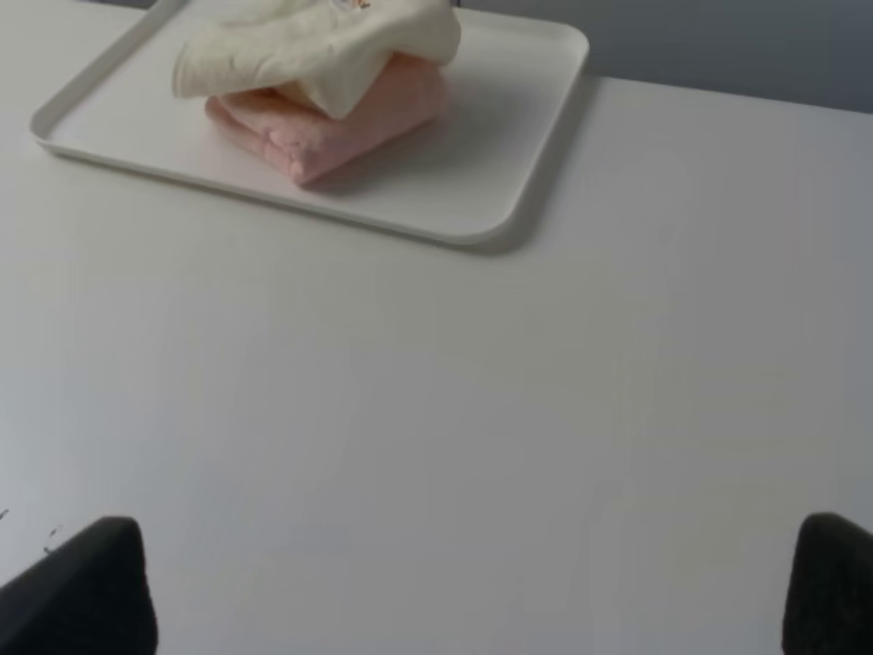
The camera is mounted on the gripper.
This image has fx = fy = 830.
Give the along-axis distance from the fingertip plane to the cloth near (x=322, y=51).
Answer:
The axial distance from the jaws to the cloth near (x=322, y=51) is 42.6 cm.
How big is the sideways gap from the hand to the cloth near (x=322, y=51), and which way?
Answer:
The left/right gap between the gripper fingers and the cloth near (x=322, y=51) measures 6.0 cm to the left.
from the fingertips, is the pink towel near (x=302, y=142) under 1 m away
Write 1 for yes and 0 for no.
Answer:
1
